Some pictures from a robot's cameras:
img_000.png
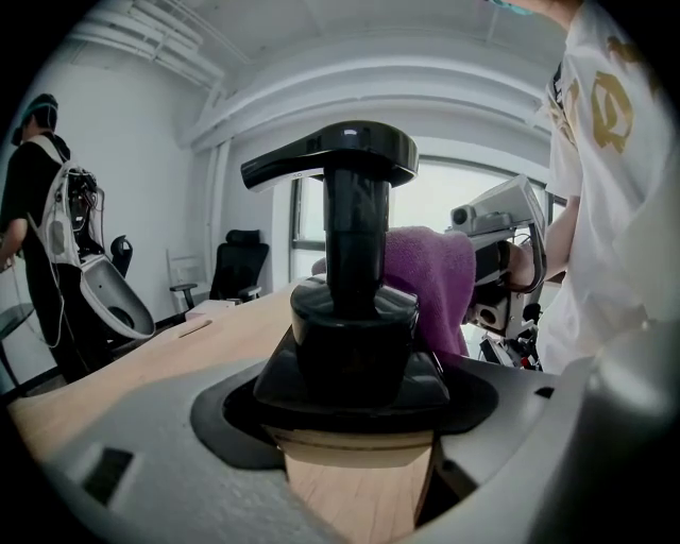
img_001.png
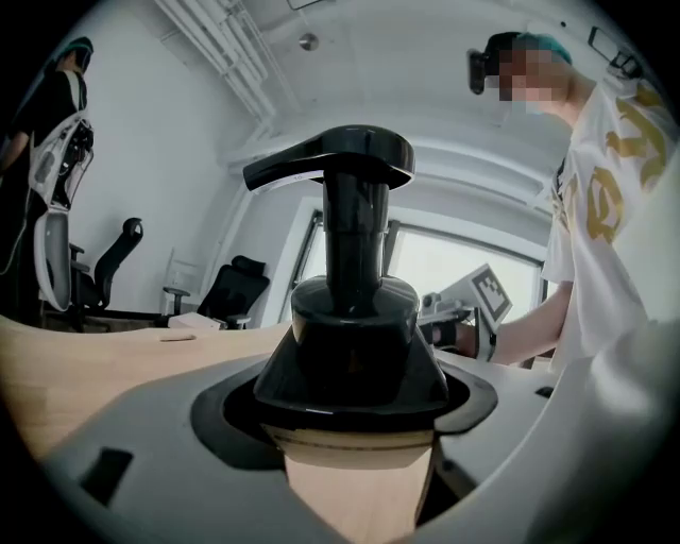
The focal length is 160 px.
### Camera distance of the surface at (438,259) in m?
1.39

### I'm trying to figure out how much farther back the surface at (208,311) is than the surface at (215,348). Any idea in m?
0.72

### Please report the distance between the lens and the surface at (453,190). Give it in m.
1.11

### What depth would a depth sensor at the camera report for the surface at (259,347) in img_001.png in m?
0.46

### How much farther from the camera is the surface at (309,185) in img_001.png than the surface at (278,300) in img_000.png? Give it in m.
0.92

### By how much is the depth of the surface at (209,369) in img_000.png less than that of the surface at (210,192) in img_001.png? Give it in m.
1.20

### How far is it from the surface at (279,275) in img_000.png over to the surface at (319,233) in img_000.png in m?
0.58

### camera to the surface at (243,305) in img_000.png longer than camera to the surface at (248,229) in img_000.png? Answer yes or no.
no

